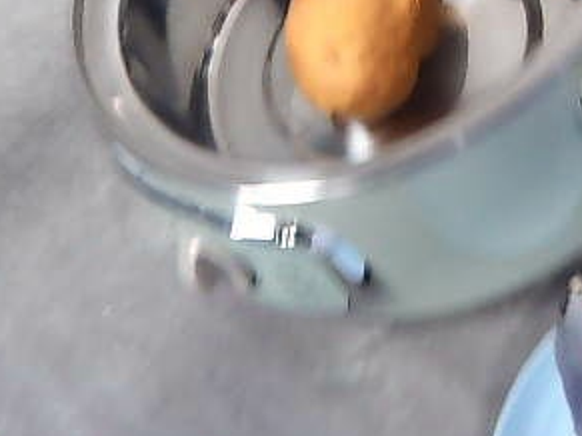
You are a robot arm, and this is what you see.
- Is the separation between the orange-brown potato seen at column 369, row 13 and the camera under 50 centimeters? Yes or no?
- Yes.
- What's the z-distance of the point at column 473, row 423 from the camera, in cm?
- 38.4 centimeters.
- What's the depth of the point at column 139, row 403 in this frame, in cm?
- 44.5 centimeters.
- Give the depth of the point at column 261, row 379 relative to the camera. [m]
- 0.427 meters.
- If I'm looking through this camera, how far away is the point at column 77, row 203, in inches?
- 20.3 inches.
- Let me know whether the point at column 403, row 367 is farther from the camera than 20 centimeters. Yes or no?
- Yes.
